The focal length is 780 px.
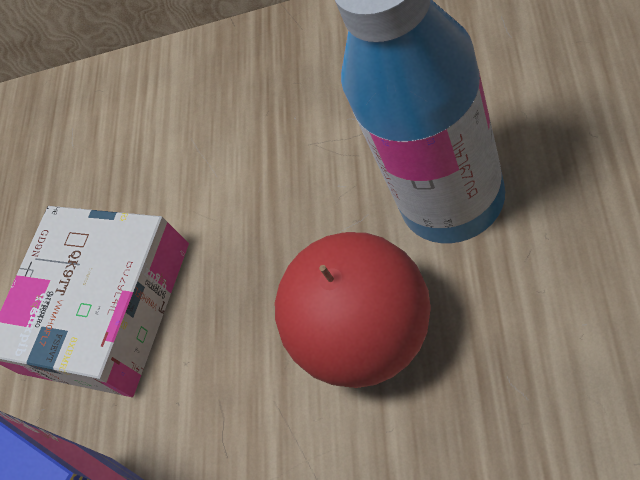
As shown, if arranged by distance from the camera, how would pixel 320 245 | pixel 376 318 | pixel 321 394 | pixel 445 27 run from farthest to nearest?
pixel 321 394
pixel 320 245
pixel 376 318
pixel 445 27

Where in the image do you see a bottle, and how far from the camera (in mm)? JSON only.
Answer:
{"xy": [423, 115], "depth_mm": 275}

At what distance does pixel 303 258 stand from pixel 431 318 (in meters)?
0.068

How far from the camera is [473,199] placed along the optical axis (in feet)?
1.080

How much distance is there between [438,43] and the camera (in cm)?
26.4

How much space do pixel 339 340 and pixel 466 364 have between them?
0.214ft

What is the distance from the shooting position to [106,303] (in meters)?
0.364

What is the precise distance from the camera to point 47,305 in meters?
0.374

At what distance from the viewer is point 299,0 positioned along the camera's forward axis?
46.2 cm

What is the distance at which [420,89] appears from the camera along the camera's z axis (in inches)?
10.56

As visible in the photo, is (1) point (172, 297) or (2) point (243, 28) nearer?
(1) point (172, 297)

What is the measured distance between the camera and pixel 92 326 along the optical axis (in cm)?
36.0

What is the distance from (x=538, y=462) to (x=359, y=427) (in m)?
0.074

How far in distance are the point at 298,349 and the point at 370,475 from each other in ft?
0.204

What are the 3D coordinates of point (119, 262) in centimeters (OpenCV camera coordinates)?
(-9.6, 1.1, 37.3)

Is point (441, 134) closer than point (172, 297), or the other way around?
point (441, 134)

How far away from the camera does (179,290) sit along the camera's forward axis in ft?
1.285

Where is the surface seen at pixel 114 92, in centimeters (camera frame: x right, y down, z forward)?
(-12.5, -9.0, 47.6)
